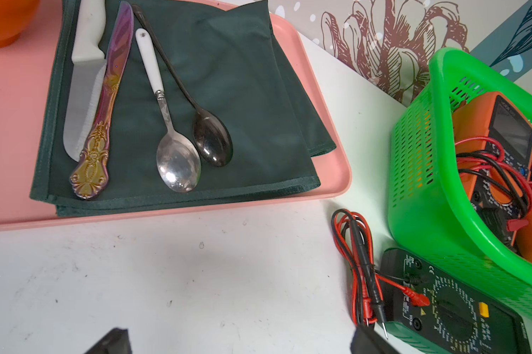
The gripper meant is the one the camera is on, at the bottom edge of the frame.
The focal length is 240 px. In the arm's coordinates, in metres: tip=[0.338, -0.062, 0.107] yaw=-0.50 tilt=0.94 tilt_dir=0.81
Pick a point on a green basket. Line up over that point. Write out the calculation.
Green basket: pixel (437, 226)
Spot straight below the gripper: (198, 328)
Gap right in the picture ≈ 0.200 m
Gap up in the picture ≈ 0.078 m
Picture right, in the arm's axes = (cos(yaw), sin(yaw)) = (cos(-0.50), sin(-0.50)) = (0.878, -0.479)
Picture up, in the arm's axes = (-sin(yaw), cos(yaw)) = (0.479, 0.878)
Move = gap right · picture right + gap up · picture up = 0.200 · (0.878, -0.479) + 0.078 · (0.479, 0.878) = (0.213, -0.027) m
New position = tip + move = (0.338, -0.062) + (0.213, -0.027) = (0.551, -0.089) m
Length of the move = √(0.213² + (-0.027)²) = 0.215 m
Lined up to begin with (within 0.02 m)? 0.215 ≥ 0.02, so no
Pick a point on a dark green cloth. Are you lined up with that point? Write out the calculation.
Dark green cloth: pixel (221, 47)
Spot straight below the gripper: (198, 328)
Gap right in the picture ≈ 0.003 m
Gap up in the picture ≈ 0.282 m
Picture right, in the arm's axes = (cos(yaw), sin(yaw)) = (cos(-0.50), sin(-0.50)) = (0.878, -0.479)
Picture up, in the arm's axes = (-sin(yaw), cos(yaw)) = (0.479, 0.878)
Move = gap right · picture right + gap up · picture up = 0.003 · (0.878, -0.479) + 0.282 · (0.479, 0.878) = (0.138, 0.246) m
New position = tip + move = (0.338, -0.062) + (0.138, 0.246) = (0.476, 0.184) m
Length of the move = √(0.138² + 0.246²) = 0.282 m
Lined up (within 0.02 m)? 0.282 ≥ 0.02, so no
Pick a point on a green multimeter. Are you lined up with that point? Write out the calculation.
Green multimeter: pixel (466, 329)
Spot straight below the gripper: (198, 328)
Gap right in the picture ≈ 0.248 m
Gap up in the picture ≈ -0.002 m
Picture right, in the arm's axes = (cos(yaw), sin(yaw)) = (cos(-0.50), sin(-0.50)) = (0.878, -0.479)
Picture up, in the arm's axes = (-sin(yaw), cos(yaw)) = (0.479, 0.878)
Move = gap right · picture right + gap up · picture up = 0.248 · (0.878, -0.479) + (-0.002) · (0.479, 0.878) = (0.217, -0.121) m
New position = tip + move = (0.338, -0.062) + (0.217, -0.121) = (0.555, -0.183) m
Length of the move = √(0.217² + (-0.121)²) = 0.248 m
Lined up (within 0.02 m)? 0.248 ≥ 0.02, so no
